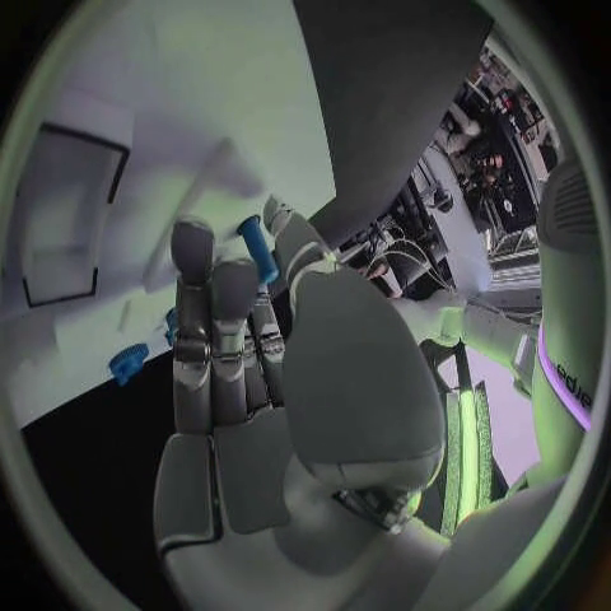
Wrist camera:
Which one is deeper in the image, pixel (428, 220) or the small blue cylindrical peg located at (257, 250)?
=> pixel (428, 220)
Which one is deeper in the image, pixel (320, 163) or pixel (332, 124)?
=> pixel (320, 163)
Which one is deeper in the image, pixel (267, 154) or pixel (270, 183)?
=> pixel (270, 183)
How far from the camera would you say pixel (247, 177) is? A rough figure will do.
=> approximately 96 mm
